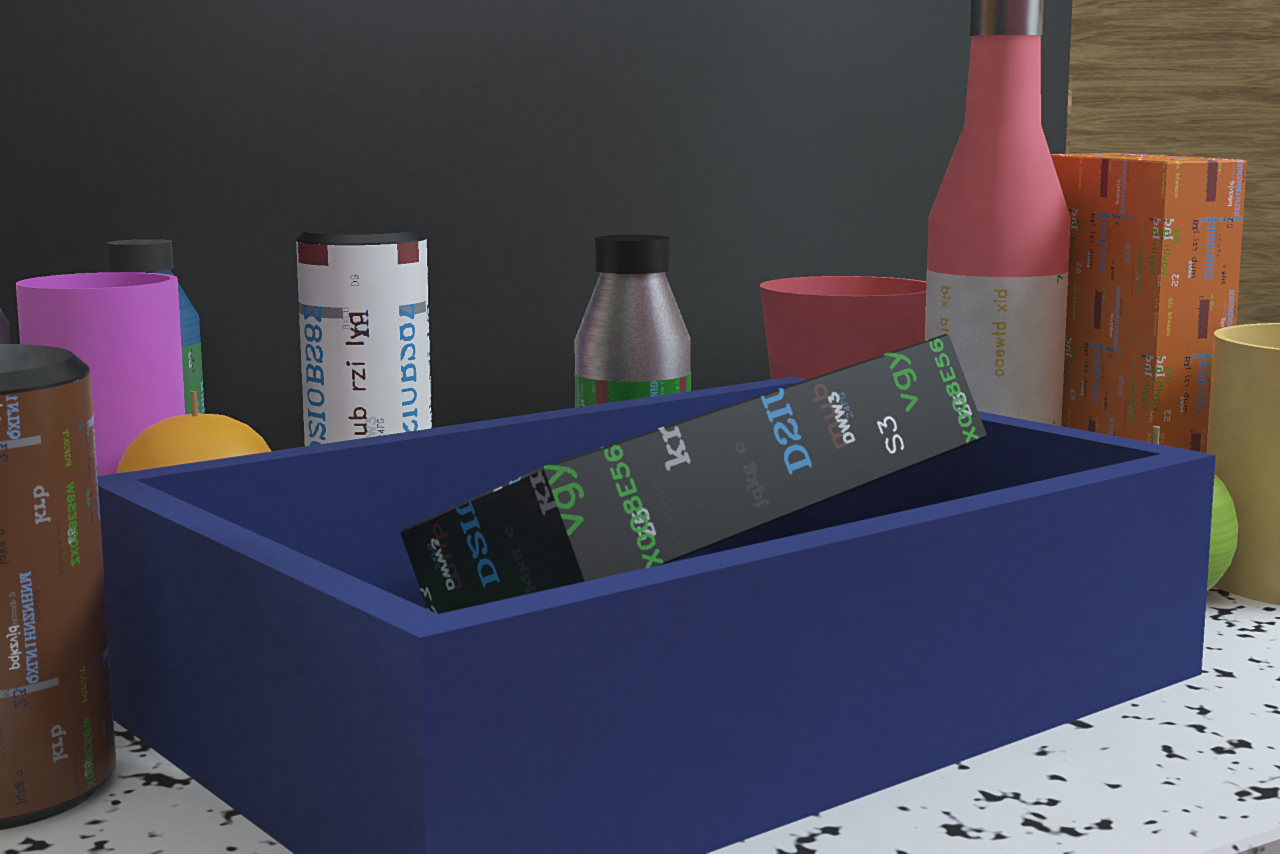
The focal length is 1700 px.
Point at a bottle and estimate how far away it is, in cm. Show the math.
Pixel: (1002, 227)
Edge pixels: (932, 207), (1068, 213)
Apparent size = √((1068 - 932)² + (213 - 207)²) = 136 px
Physical size ≈ 5.7 cm
Depth = focal length × physical size / apparent size = 1700 × 5.7 / 136 = 71.2 cm
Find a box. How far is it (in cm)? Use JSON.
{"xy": [696, 480], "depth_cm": 49.7}
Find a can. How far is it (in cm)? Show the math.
Pixel: (363, 332)
Edge pixels: (300, 336), (428, 331)
Apparent size = √((428 - 300)² + (336 - 331)²) = 128 px
Physical size ≈ 6.4 cm
Depth = focal length × physical size / apparent size = 1700 × 6.4 / 128 = 85.0 cm
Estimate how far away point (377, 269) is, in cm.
84.7
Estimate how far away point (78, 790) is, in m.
0.460
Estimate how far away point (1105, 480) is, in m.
0.518
